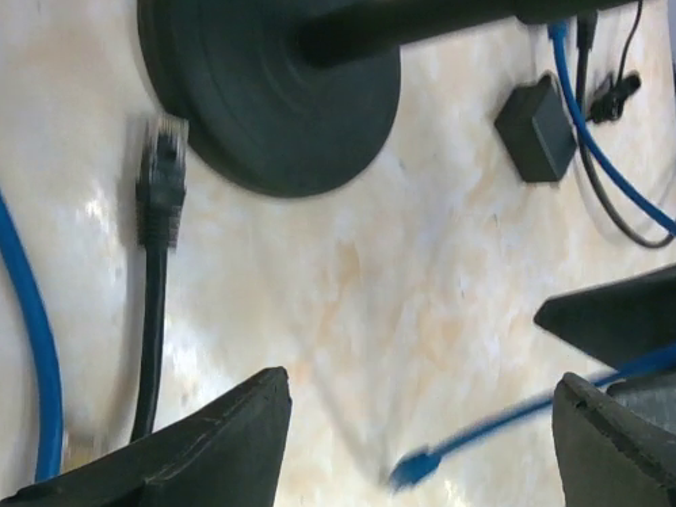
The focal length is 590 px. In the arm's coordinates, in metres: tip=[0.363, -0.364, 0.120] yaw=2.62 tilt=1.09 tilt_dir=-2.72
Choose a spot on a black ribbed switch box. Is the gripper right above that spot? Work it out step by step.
Black ribbed switch box: pixel (531, 122)
Going straight down, the gripper lands at: (210, 350)
Error right in the image ≈ 0.176 m
Error up in the image ≈ 0.111 m
Image right, in the arm's axes = (cos(yaw), sin(yaw)) = (cos(2.62), sin(2.62)) = (-0.867, 0.498)
Image up, in the arm's axes = (-sin(yaw), cos(yaw)) = (-0.498, -0.867)
Move = error right × image right + error up × image up = 0.176 × (-0.867, 0.498) + 0.111 × (-0.498, -0.867) = (-0.208, -0.009) m
Goal = tip + move = (0.363, -0.364) + (-0.208, -0.009) = (0.155, -0.373) m
Distance to move = √((-0.208)² + (-0.009)²) = 0.208 m
Lined up (within 0.02 m)? 0.208 ≥ 0.02, so no
